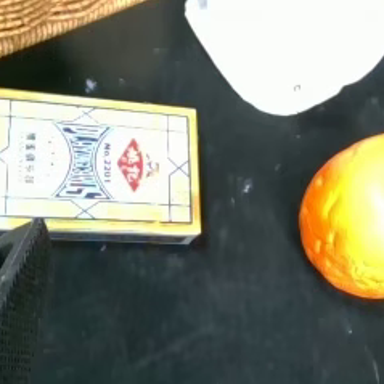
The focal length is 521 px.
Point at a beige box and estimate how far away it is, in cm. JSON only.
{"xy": [86, 164], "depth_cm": 22.1}
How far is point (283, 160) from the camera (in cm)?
26.8
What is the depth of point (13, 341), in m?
0.093
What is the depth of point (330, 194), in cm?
21.6
